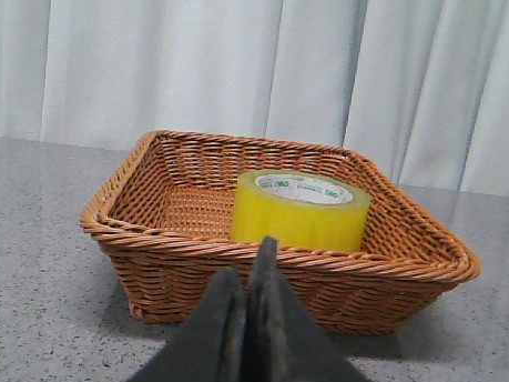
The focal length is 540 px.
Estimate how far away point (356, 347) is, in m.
0.342
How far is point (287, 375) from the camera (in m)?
0.075
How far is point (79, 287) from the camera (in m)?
0.374
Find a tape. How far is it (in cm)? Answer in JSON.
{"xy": [311, 211], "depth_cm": 39.8}
